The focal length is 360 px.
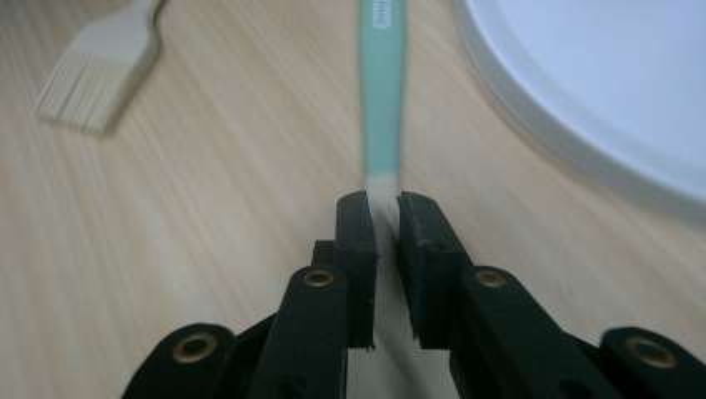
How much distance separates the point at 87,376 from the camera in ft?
0.347

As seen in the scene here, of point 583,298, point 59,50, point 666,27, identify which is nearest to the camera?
point 583,298

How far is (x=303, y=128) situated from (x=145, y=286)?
0.074m

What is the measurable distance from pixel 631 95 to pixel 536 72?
3.1 cm

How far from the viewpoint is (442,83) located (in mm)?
135

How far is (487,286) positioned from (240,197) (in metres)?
0.086

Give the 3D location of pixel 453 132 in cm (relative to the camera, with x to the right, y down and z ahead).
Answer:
(3.6, -2.4, 12.8)

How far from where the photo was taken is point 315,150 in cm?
12.8

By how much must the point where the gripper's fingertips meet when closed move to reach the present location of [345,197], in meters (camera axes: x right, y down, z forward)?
(-0.011, -0.007, -0.018)

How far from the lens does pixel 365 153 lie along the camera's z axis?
0.409 ft

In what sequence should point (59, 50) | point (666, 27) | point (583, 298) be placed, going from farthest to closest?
point (59, 50) > point (666, 27) > point (583, 298)

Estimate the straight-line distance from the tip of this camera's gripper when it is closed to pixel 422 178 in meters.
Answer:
0.022

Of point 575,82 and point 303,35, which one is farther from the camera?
point 303,35

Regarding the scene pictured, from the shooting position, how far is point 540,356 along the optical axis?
0.166ft

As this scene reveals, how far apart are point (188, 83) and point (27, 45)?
0.076 metres

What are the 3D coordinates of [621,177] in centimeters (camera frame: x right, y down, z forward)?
(8.4, -0.7, 11.2)

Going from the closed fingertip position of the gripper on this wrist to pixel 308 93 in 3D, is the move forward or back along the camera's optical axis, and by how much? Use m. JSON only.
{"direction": "forward", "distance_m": 0.024}

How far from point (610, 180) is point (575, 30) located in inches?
2.20

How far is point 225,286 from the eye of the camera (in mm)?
113

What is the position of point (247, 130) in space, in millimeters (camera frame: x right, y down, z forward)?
(-38, -25, 132)

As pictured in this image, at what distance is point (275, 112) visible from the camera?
0.441 feet

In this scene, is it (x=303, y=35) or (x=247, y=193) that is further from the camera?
(x=303, y=35)

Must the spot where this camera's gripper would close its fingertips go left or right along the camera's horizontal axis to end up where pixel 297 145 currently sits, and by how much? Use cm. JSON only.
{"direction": "left", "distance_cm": 2.8}

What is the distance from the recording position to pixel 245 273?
0.375 feet

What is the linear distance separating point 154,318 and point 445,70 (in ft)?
0.432

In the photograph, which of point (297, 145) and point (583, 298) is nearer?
point (583, 298)

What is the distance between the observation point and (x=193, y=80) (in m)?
0.141
